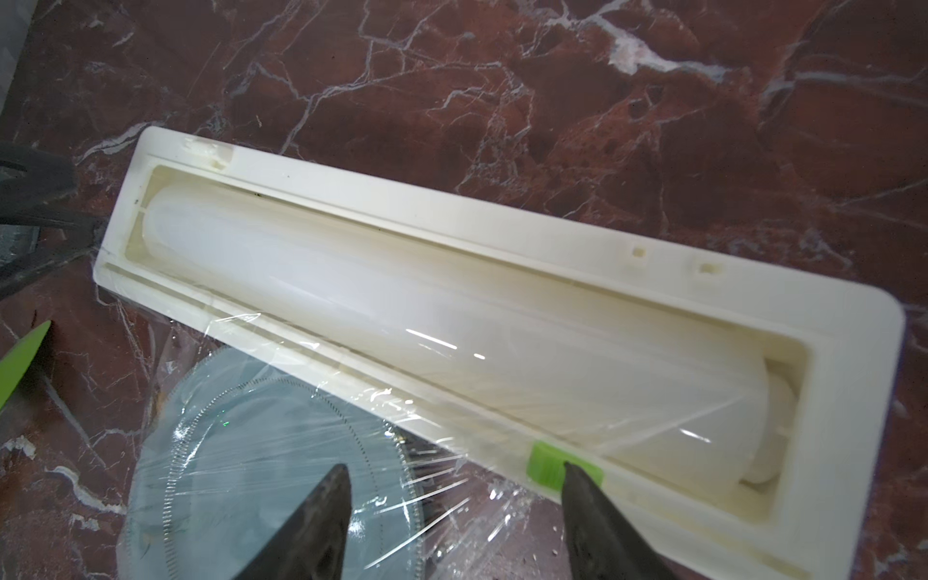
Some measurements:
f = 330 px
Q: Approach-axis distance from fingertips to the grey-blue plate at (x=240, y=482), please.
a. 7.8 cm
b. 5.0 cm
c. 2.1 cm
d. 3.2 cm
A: a
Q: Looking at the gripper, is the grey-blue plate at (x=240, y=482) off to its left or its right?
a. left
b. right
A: a
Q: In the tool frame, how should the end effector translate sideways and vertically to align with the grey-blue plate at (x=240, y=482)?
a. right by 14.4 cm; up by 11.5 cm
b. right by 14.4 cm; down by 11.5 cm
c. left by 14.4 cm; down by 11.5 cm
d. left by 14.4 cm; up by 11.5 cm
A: c
